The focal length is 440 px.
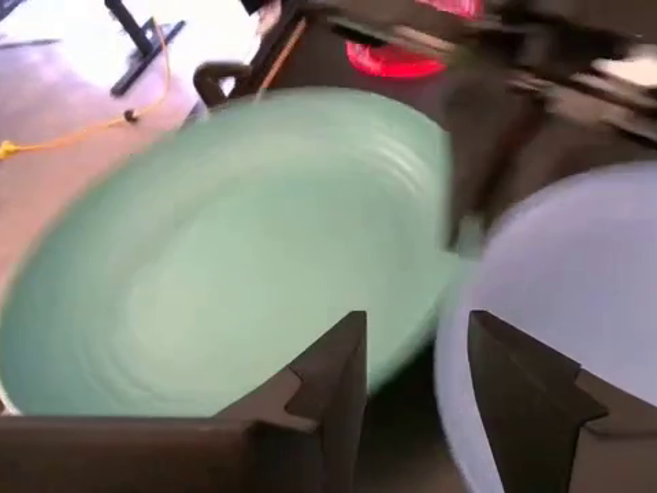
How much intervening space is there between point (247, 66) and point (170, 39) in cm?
274.3

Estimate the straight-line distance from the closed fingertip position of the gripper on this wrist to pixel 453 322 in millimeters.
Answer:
169

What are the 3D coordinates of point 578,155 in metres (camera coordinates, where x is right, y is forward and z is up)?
(0.191, 0.320, 0.070)

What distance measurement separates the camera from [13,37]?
373.8 centimetres

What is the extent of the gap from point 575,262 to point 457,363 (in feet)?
0.335

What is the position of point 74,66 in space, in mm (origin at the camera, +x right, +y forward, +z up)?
(-1648, 3068, 1176)

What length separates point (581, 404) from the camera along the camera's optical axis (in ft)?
0.190

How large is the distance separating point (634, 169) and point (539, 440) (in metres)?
0.300

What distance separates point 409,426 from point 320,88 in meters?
0.368

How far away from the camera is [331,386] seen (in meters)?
0.066

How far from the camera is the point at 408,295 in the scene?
26.7 centimetres

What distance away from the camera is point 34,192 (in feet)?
7.520

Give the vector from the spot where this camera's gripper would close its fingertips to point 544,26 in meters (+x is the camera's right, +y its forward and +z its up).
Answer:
(0.062, 0.056, 0.106)

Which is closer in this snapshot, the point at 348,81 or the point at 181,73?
the point at 348,81

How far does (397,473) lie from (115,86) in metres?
2.931

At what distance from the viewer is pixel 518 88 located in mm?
176

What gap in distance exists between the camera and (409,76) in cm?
44.9

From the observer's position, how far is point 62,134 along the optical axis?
100.48 inches

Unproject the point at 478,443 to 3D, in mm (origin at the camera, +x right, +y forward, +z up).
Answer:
(79, 224, -103)

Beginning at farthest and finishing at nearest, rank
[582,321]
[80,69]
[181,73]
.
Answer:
[80,69] > [181,73] > [582,321]

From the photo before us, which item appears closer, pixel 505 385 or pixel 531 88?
pixel 505 385

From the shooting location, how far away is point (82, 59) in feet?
10.113

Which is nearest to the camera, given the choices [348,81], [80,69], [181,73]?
[348,81]

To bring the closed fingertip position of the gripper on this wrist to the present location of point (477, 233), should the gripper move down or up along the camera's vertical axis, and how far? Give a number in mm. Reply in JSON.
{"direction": "up", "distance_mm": 26}

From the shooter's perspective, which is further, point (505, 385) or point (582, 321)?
point (582, 321)

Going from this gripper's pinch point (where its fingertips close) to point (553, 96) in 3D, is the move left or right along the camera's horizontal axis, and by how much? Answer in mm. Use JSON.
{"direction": "right", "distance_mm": 71}

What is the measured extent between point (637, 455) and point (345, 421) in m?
0.043
